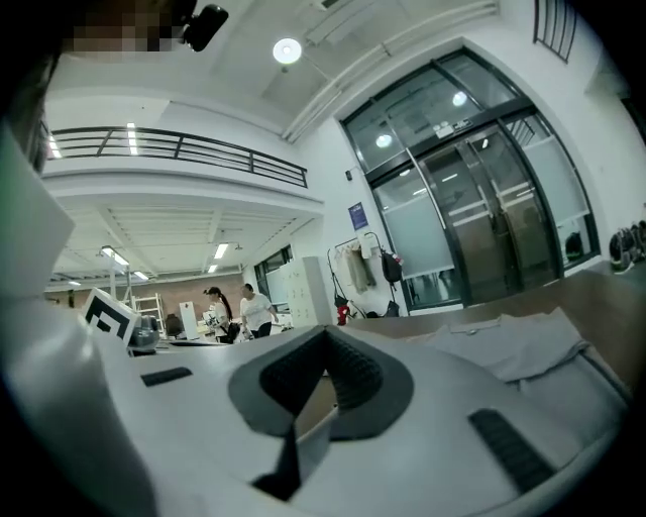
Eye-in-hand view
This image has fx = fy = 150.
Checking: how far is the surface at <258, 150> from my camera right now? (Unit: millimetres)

2688 millimetres.

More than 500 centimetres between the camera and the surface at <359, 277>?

No.

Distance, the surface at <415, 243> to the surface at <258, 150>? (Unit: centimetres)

351.0 centimetres.

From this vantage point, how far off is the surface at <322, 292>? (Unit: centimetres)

316.4 centimetres.

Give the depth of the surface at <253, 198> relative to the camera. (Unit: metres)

2.070 metres.

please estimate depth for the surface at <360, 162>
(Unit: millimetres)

2843 millimetres.

